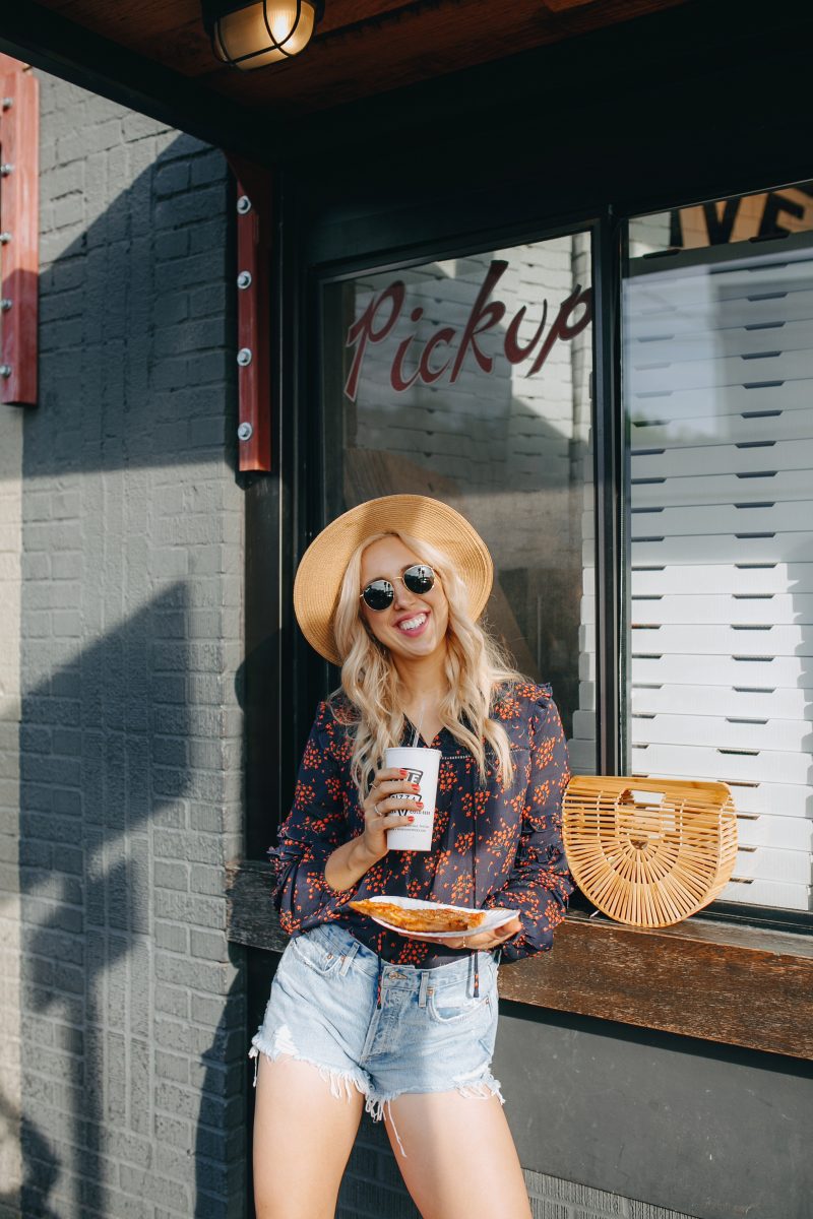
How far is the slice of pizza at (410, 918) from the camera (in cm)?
204.7
